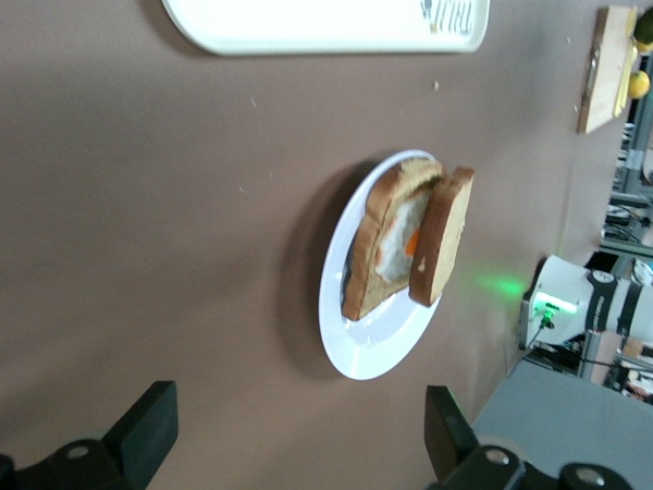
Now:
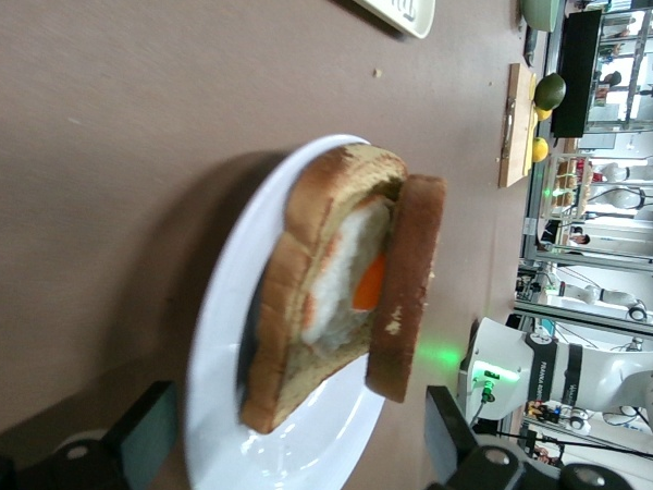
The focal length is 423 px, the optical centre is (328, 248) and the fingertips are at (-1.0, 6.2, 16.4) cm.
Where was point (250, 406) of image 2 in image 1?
[346, 306]
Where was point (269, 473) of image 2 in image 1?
[357, 342]
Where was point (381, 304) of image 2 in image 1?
[416, 255]
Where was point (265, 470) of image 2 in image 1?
[355, 340]
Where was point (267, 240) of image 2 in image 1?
[357, 219]
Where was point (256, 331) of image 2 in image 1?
[350, 266]
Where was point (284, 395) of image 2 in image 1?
[365, 301]
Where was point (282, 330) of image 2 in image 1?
[364, 266]
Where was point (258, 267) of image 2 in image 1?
[352, 234]
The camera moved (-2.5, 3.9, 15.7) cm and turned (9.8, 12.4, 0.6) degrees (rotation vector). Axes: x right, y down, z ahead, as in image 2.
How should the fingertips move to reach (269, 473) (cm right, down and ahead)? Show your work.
Same point in image 1: (357, 342)
Lens distortion: small
With the camera's turn undone = (357, 342) rotated by (-9.8, -12.4, -0.6) degrees = (265, 423)
Disparity in y = 423 - 473 = -50 px
Pixels from centre = 423 - 248 = 175 px
Depth = (focal length · move down - pixels from centre · move ahead) / disparity = (423 · 3.9 - 175 · 15.7) / (-50) = (1649.7 - 2747.5) / (-50) = -1097.8 / (-50) = 22.0 cm
Right of the camera = (x - centre x) · depth / focal length = (269 - 328) · 22.0 / 423 = -3.1 cm
Down from the camera = (y - centre y) · depth / focal length = (473 - 248) · 22.0 / 423 = 11.7 cm
From the fingertips = (right, down, depth) - fingertips = (-3.1, 11.7, 22.0) - (-1.0, 6.2, 16.4) = (-2.1, 5.5, 5.6) cm
Between the fingers? no
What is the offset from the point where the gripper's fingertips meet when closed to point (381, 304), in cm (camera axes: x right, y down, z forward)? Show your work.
Same point in image 1: (416, 255)
Lens distortion: small
With the camera's turn undone = (416, 255) rotated by (-9.8, -12.4, -0.6) degrees = (324, 327)
Disparity in x = 324 - 381 = -57 px
Pixels from centre = 324 - 328 = -4 px
Depth = (focal length · move right - pixels from centre · move ahead) / disparity = (423 · (-2.5) - (-4) · 15.7) / (-57) = (-1057.5 - (-62.8)) / (-57) = -994.7 / (-57) = 17.5 cm
Right of the camera = (x - centre x) · depth / focal length = (381 - 328) · 17.5 / 423 = 2.2 cm
Down from the camera = (y - centre y) · depth / focal length = (304 - 248) · 17.5 / 423 = 2.3 cm
From the fingertips = (right, down, depth) - fingertips = (2.2, 2.3, 17.5) - (-1.0, 6.2, 16.4) = (3.2, -3.9, 1.1) cm
Between the fingers? no
